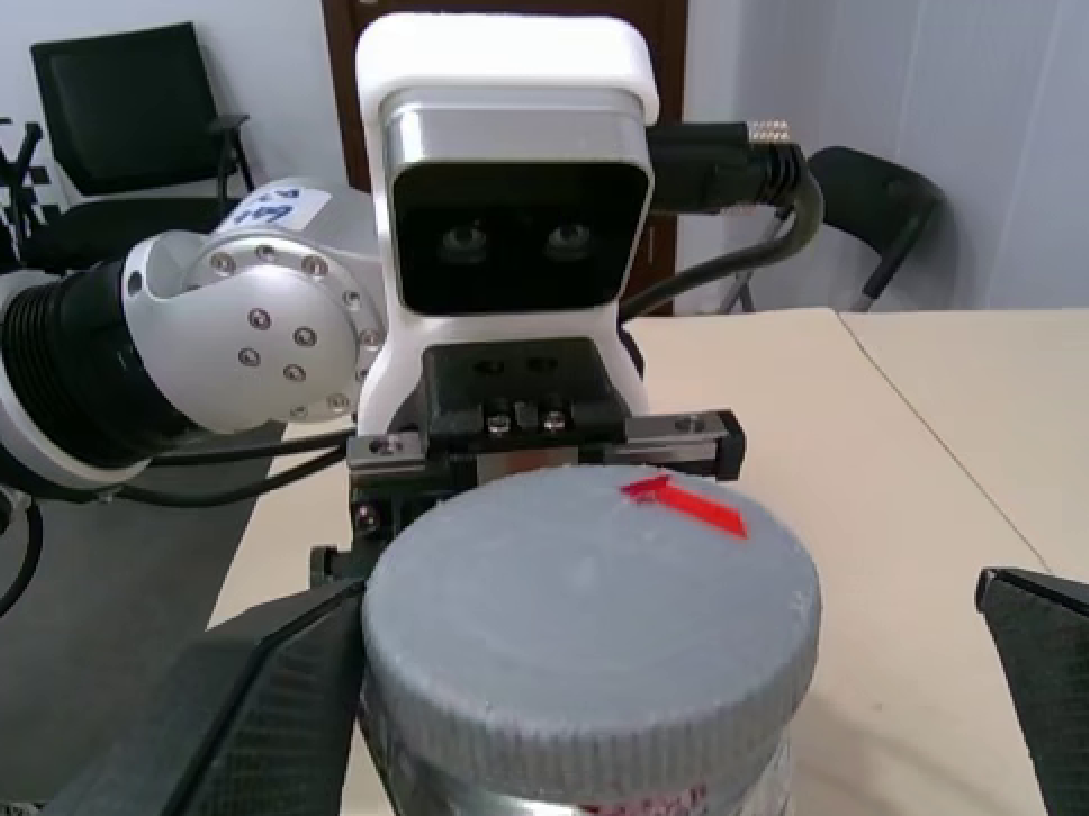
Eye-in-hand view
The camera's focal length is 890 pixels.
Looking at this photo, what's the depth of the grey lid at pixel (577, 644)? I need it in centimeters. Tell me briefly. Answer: In this image, the depth of the grey lid at pixel (577, 644) is roughly 8.4 centimeters.
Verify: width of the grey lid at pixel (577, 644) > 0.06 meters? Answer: No
